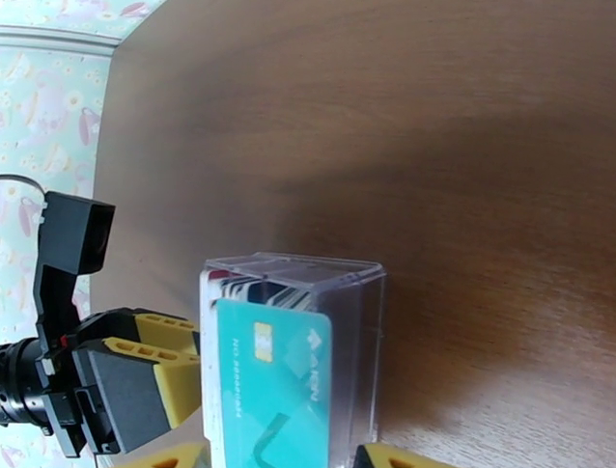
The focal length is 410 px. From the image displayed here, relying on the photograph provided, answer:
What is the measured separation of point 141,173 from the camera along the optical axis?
0.40 metres

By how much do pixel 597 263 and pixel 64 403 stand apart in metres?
0.24

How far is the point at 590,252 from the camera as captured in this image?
112mm

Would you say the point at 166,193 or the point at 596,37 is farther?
the point at 166,193

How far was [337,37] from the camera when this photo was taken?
0.647 feet

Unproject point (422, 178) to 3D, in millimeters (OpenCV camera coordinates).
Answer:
(47, -23, 164)

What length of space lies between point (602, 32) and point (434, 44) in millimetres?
77

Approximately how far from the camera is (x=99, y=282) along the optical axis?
550 millimetres

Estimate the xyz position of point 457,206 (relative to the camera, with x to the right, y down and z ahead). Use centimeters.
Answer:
(5.8, -1.1, 15.2)

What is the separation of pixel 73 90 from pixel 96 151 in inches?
5.23

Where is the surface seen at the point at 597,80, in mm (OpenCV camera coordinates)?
(102, -54, 105)

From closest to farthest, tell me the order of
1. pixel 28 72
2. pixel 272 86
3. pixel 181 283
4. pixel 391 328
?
1. pixel 391 328
2. pixel 272 86
3. pixel 181 283
4. pixel 28 72

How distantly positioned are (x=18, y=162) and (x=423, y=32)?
2.128 feet

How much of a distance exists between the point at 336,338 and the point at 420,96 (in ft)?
0.35

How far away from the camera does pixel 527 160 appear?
0.424 ft

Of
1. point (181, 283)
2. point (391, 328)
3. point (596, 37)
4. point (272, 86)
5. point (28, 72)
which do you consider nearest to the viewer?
point (596, 37)

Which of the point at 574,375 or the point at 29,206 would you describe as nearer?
the point at 574,375

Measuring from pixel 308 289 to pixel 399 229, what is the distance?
61 mm

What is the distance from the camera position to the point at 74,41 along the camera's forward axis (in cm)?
53.2

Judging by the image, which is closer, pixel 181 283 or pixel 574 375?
pixel 574 375

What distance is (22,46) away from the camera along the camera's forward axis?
48.0 centimetres

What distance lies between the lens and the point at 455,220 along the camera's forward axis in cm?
15.3

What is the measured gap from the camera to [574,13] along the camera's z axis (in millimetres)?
107
